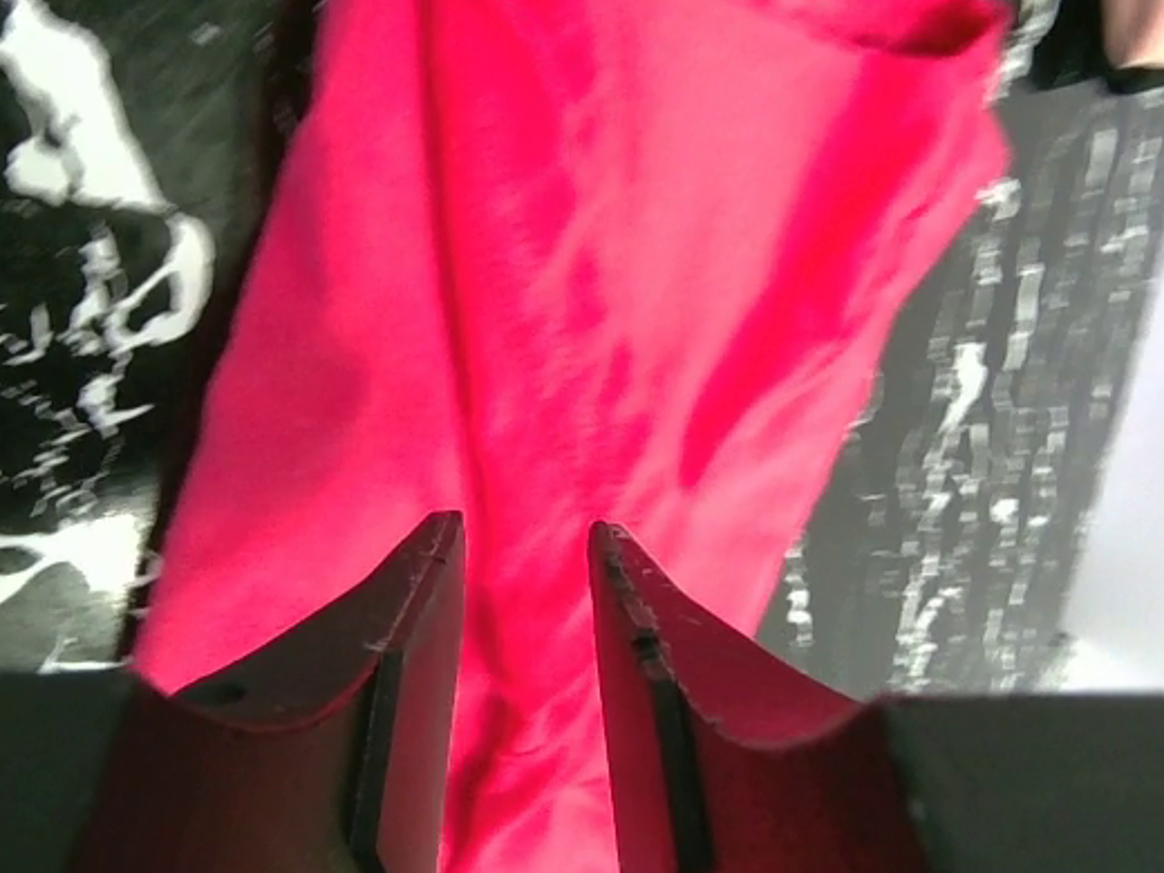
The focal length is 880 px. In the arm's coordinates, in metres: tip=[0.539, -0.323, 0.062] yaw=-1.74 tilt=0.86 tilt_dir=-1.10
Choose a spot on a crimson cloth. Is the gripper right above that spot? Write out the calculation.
Crimson cloth: pixel (641, 144)
Going straight down, the gripper lands at: (410, 470)
Offset right in the image ≈ 0.050 m
Offset up in the image ≈ 0.060 m
Image right, in the arm's axes = (cos(yaw), sin(yaw)) = (cos(-1.74), sin(-1.74)) = (-0.168, -0.986)
Image up, in the arm's axes = (-sin(yaw), cos(yaw)) = (0.986, -0.168)
Move = offset right × image right + offset up × image up = 0.050 × (-0.168, -0.986) + 0.060 × (0.986, -0.168) = (0.051, -0.059) m
Target = tip + move = (0.539, -0.323) + (0.051, -0.059) = (0.590, -0.382) m
Length of the move = √(0.051² + (-0.059)²) = 0.078 m
Lined up (within 0.02 m)? 0.078 ≥ 0.02, so no
